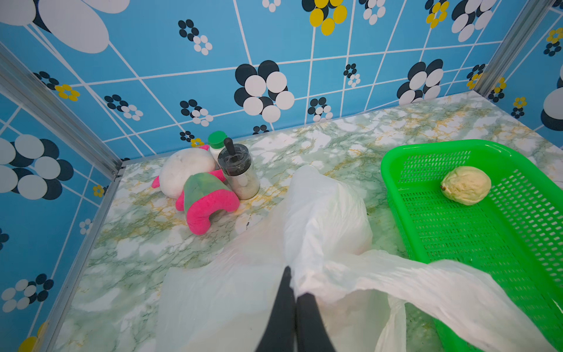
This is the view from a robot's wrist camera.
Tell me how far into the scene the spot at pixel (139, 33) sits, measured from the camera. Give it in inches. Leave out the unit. 15.5
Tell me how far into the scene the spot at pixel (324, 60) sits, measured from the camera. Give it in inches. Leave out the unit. 20.3
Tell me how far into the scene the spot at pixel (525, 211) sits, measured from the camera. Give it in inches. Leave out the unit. 13.7
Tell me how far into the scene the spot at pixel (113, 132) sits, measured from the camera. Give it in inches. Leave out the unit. 20.3
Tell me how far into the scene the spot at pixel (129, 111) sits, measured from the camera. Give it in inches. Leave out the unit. 19.3
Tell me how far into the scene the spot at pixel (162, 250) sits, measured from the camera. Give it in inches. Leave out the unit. 15.6
